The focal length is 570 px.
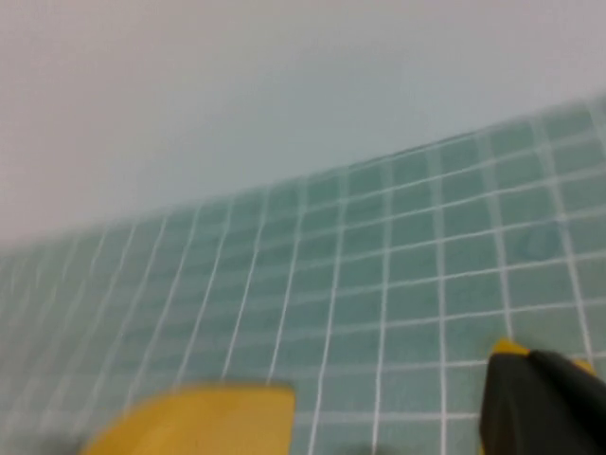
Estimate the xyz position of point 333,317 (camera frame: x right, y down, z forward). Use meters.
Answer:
(0.032, 0.069, 0.476)

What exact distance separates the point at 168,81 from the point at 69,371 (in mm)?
298

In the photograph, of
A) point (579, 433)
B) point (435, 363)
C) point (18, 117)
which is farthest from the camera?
point (18, 117)

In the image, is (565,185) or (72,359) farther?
(72,359)

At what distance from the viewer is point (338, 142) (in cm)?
58.6

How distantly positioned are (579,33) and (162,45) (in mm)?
352

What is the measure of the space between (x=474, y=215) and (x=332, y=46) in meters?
0.19

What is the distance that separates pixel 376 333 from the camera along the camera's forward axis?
0.45m

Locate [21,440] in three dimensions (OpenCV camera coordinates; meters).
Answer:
(-0.253, 0.190, 0.530)

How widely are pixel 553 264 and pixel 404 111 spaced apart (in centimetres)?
20.5

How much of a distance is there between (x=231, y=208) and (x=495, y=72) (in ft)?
0.98

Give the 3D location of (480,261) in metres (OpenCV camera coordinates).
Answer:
(0.148, 0.021, 0.457)

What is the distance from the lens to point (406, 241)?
502mm

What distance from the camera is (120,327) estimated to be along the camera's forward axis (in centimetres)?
57.7

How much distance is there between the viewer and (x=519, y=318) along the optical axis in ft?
1.36

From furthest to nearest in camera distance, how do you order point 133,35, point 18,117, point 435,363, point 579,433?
1. point 18,117
2. point 133,35
3. point 435,363
4. point 579,433

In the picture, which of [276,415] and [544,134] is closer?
[276,415]

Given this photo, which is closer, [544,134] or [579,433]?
[579,433]

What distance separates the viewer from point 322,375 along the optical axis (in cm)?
44.4

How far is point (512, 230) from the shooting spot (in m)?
0.46

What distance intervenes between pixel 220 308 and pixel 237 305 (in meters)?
0.02

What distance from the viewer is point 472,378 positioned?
0.40 m

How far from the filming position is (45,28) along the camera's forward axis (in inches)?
19.72
